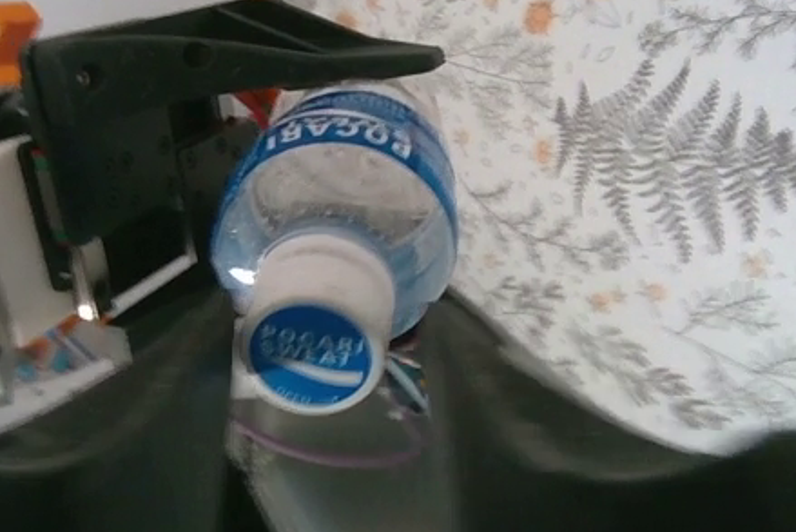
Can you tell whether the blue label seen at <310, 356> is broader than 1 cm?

Yes

